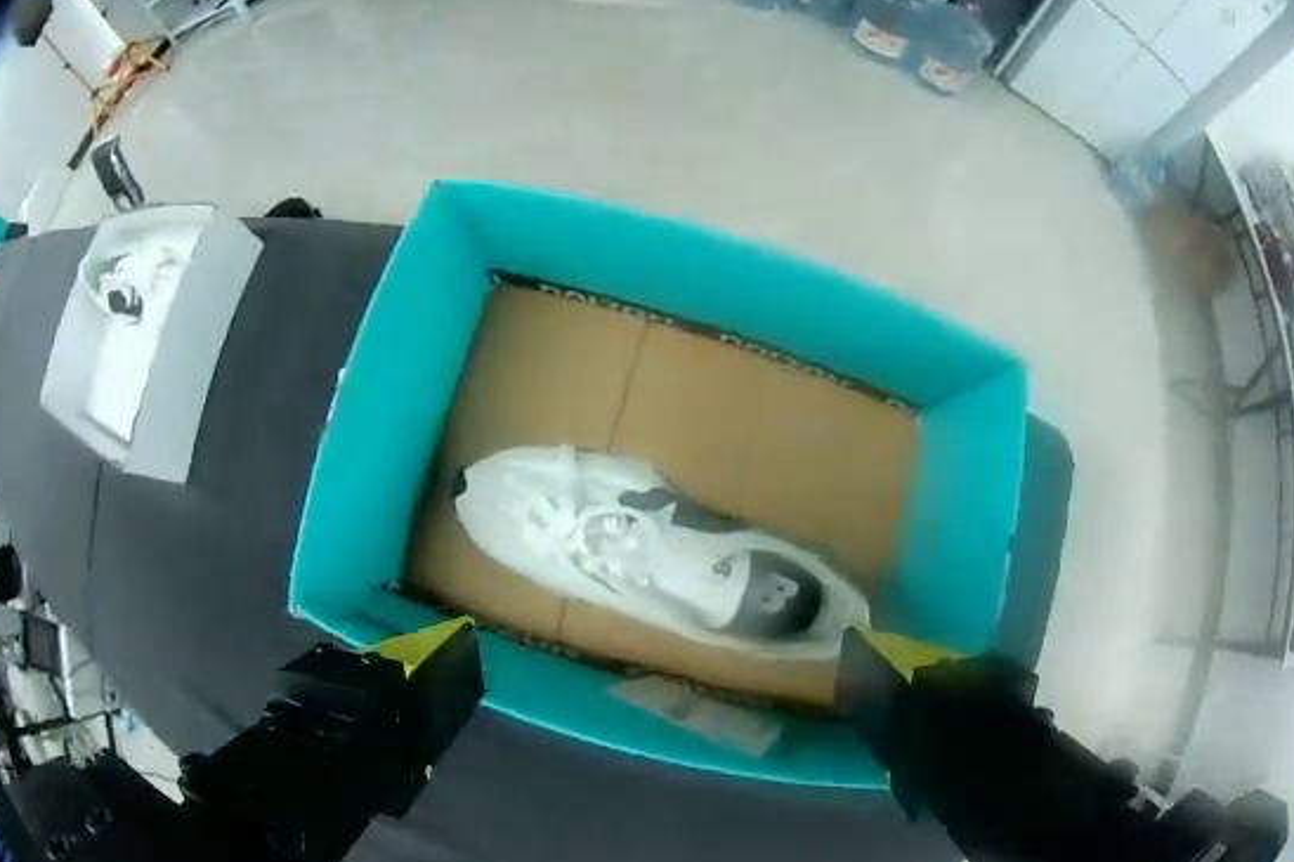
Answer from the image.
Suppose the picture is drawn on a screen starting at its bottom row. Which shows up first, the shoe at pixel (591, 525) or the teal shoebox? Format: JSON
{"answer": "the shoe"}
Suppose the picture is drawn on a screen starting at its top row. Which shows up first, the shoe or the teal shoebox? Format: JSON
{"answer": "the teal shoebox"}
